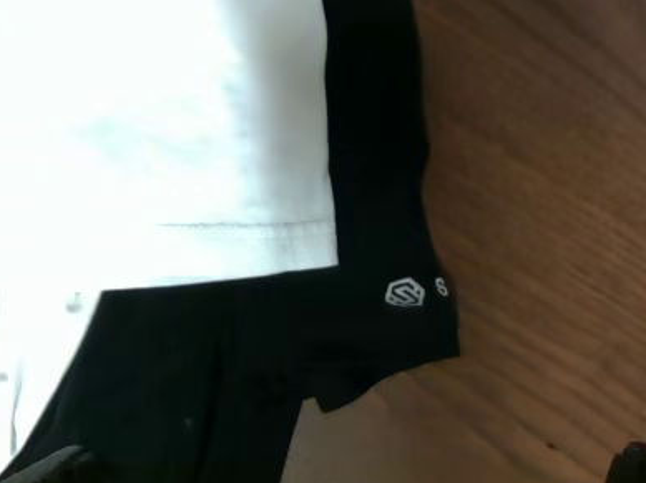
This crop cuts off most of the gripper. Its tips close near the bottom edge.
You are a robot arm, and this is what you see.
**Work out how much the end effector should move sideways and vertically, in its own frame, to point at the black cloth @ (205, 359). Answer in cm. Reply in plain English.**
In the end effector's frame, pointing the fingers straight at the black cloth @ (205, 359) calls for a shift of 6.7 cm left and 6.3 cm down.

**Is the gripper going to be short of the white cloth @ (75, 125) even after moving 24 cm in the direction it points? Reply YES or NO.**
NO.

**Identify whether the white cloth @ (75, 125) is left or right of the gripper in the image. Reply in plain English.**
The white cloth @ (75, 125) lies to the gripper's left.

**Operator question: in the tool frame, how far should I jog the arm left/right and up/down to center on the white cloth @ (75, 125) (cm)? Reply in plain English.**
The alignment correction needed for the white cloth @ (75, 125) in the gripper frame is 11.4 cm left and 3.4 cm up.

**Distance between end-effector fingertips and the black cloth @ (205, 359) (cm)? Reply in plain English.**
The Euclidean distance from the gripper fingertips to the black cloth @ (205, 359) is 15.8 cm.

